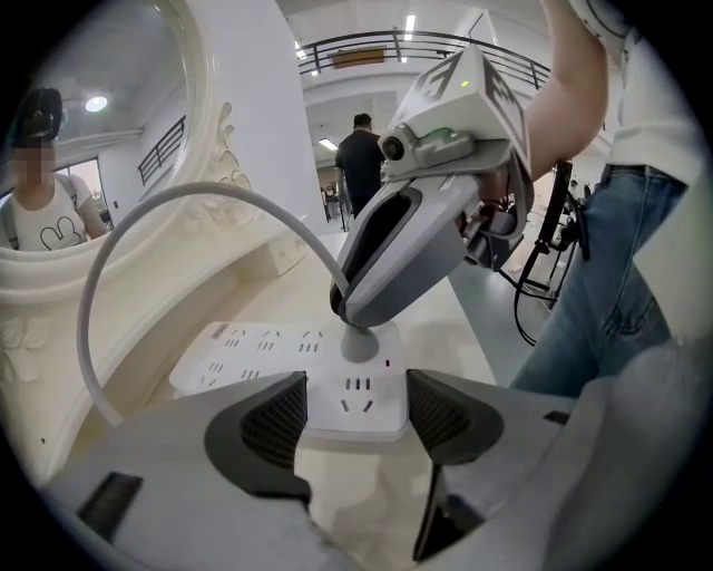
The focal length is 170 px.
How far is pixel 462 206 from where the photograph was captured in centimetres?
6.7

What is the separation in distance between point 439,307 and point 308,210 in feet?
2.60

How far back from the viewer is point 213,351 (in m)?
0.11

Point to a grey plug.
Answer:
[359, 342]

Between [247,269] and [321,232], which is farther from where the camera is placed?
[321,232]

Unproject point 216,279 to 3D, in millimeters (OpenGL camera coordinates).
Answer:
(-280, 12, -271)

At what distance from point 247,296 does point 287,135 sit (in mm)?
716

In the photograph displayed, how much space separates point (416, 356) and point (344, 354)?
7.6cm

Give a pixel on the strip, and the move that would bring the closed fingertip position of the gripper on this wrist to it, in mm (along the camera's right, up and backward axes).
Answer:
(279, 352), offset (-68, 3, -3)

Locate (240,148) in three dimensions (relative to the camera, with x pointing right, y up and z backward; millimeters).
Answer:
(-297, 341, -295)

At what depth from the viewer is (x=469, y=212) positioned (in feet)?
0.25

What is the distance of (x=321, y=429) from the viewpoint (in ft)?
0.26

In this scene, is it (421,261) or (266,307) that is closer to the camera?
(421,261)

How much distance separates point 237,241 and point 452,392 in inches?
16.89

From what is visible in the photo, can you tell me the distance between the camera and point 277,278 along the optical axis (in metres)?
0.32

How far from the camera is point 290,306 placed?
0.781 ft

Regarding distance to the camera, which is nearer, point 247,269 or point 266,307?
point 266,307

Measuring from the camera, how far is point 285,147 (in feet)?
1.74

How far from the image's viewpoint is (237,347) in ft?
0.38
